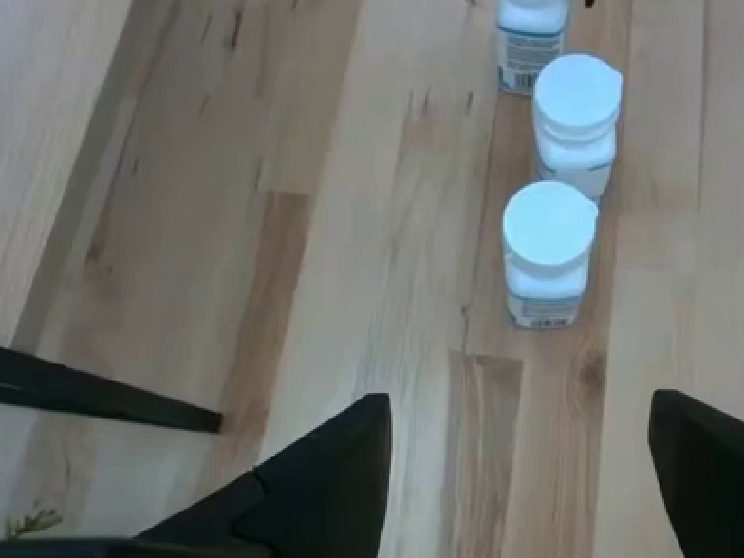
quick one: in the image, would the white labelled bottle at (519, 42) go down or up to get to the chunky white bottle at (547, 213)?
Down.

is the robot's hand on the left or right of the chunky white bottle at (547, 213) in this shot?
Left.

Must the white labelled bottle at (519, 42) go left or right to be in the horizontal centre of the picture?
Left.

